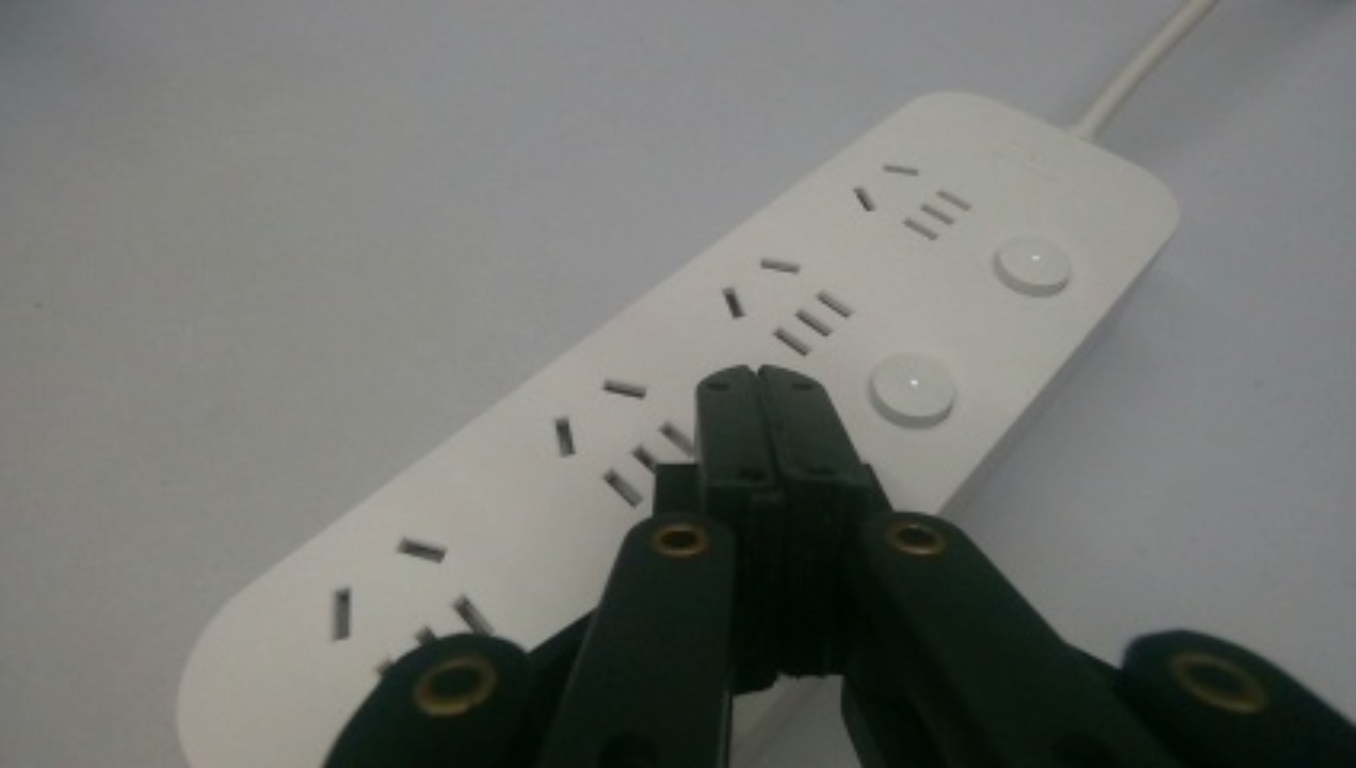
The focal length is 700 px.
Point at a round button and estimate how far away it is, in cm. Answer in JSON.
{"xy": [909, 379], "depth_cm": 12.3}
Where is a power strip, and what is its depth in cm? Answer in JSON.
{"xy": [925, 280], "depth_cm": 13.9}
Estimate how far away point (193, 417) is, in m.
0.161
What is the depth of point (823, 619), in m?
0.078
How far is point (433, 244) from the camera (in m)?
0.194
